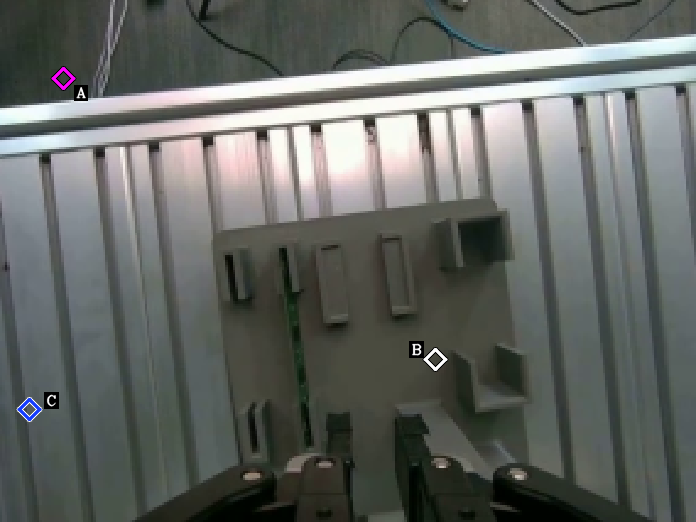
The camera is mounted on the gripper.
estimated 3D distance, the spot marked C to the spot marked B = 0.298 metres
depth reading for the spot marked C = 0.311 metres
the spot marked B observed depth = 0.310 metres
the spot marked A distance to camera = 1.132 metres
